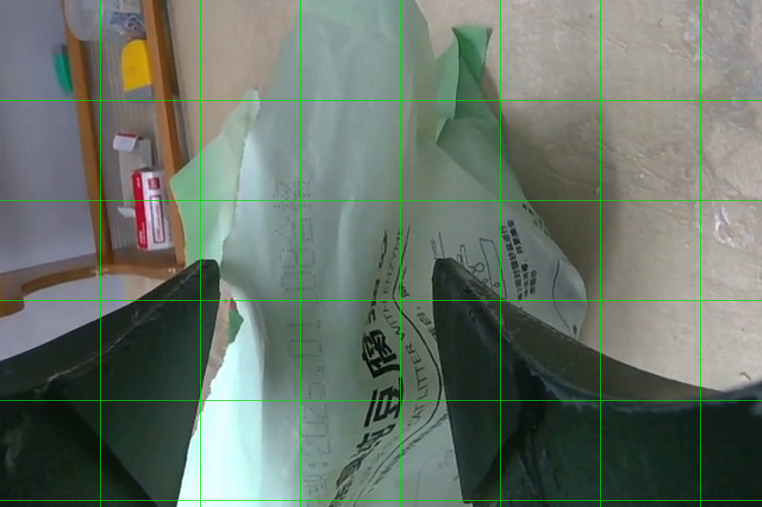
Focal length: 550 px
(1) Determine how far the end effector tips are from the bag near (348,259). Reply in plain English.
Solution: Something like 2.4 cm.
